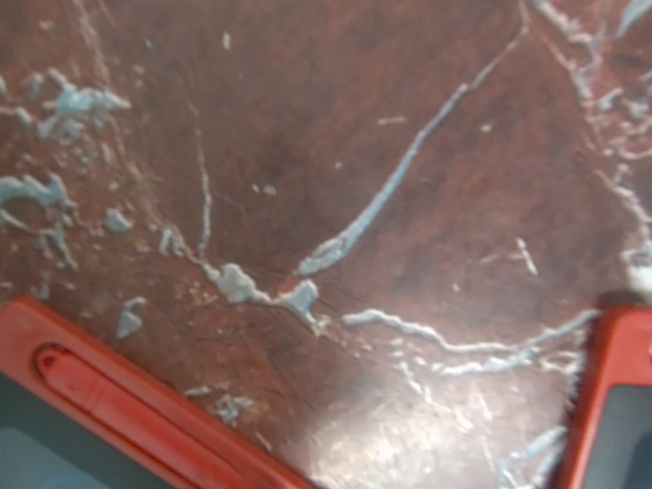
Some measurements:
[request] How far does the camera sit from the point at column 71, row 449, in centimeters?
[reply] about 8.5 centimeters
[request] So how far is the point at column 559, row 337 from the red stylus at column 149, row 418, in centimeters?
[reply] about 9.1 centimeters
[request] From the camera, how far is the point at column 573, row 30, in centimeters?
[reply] about 9.0 centimeters
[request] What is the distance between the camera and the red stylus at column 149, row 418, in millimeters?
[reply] about 87 millimeters
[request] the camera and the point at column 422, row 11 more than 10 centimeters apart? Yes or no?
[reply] no
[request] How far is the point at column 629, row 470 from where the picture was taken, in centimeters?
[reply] about 10.3 centimeters
